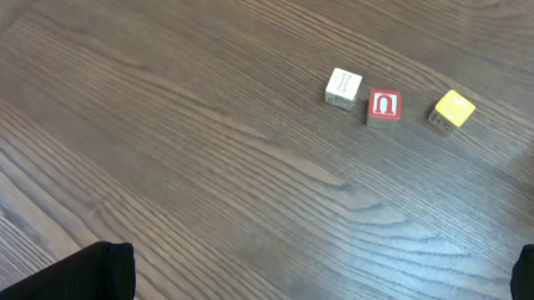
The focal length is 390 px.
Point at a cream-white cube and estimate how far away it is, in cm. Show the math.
Pixel: (341, 91)
Edge pixels: (336, 105), (348, 71)
Apparent size = sqrt((348 - 336)^2 + (105 - 71)^2) = 36 px
Actual size ≈ 3.7 cm
Depth = focal length * actual size / apparent size = 390 * 3.7 / 36 = 40.1 cm
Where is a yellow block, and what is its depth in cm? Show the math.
Pixel: (455, 108)
Edge pixels: (443, 98), (467, 117)
Apparent size = sqrt((467 - 443)^2 + (117 - 98)^2) = 31 px
Actual size ≈ 3.0 cm
Depth = focal length * actual size / apparent size = 390 * 3.0 / 31 = 37.7 cm
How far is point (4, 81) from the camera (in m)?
0.45
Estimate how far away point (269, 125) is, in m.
0.41
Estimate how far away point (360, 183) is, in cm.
39.0
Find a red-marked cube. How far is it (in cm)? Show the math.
Pixel: (384, 110)
Edge pixels: (382, 127), (387, 91)
Apparent size = sqrt((387 - 382)^2 + (127 - 91)^2) = 36 px
Actual size ≈ 3.7 cm
Depth = focal length * actual size / apparent size = 390 * 3.7 / 36 = 40.1 cm
